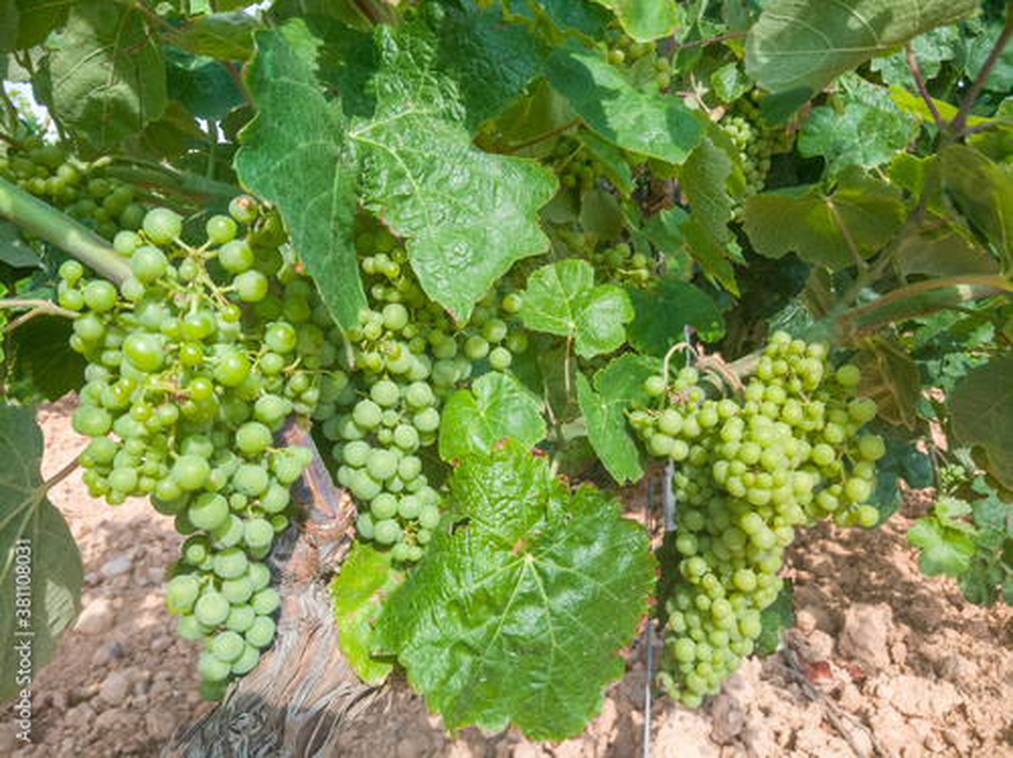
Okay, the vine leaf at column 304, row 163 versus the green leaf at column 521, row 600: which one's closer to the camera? the vine leaf
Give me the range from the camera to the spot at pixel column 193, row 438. approx. 27cm
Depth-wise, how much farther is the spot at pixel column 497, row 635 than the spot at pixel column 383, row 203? approx. 6cm
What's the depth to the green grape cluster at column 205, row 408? approx. 26cm
